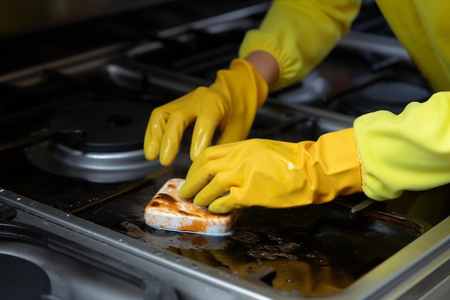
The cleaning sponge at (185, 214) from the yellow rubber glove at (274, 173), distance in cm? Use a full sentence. The yellow rubber glove at (274, 173) lies at a distance from the cleaning sponge at (185, 214) of about 12 cm.
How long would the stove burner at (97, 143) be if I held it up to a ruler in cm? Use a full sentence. Measured end to end, the stove burner at (97, 143) is approximately 17 cm.
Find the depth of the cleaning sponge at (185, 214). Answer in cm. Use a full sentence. In camera coordinates, the cleaning sponge at (185, 214) has a depth of 124 cm.
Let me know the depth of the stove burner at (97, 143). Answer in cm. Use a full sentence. The stove burner at (97, 143) has a depth from the camera of 144 cm.
